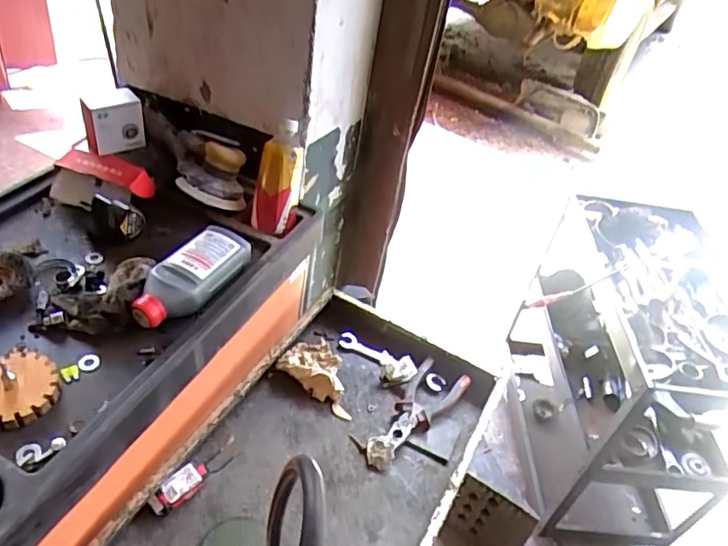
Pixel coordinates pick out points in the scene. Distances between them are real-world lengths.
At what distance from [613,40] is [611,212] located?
94.2 cm

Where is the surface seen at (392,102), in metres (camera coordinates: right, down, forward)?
(0.040, -0.245, 0.832)

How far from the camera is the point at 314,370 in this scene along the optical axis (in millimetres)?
847

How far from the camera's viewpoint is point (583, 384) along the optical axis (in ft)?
4.269

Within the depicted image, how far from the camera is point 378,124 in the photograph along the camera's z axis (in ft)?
2.813

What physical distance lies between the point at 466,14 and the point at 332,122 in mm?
1488

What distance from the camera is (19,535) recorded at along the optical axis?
1.653ft

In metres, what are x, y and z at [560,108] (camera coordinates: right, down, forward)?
(0.709, -0.594, 2.111)

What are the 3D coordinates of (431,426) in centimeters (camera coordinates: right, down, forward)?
(9.9, 22.6, 84.6)

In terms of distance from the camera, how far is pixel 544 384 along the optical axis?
1557 millimetres

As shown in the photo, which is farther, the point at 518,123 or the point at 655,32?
the point at 655,32

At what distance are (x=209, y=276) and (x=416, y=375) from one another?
0.359 metres

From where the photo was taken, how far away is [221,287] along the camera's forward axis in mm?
717

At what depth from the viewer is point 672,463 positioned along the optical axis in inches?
46.11

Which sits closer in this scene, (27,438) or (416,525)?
(27,438)

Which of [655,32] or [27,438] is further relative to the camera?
[655,32]

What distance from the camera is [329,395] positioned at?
2.778 feet

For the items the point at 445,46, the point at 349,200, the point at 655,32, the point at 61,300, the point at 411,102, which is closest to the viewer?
the point at 61,300

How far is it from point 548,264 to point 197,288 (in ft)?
3.272

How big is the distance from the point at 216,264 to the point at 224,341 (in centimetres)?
9.8

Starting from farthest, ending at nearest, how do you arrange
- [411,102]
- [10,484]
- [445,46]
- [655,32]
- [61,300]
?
[655,32] > [445,46] > [411,102] > [61,300] > [10,484]

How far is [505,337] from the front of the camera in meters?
1.668

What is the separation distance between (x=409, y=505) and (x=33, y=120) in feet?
7.921
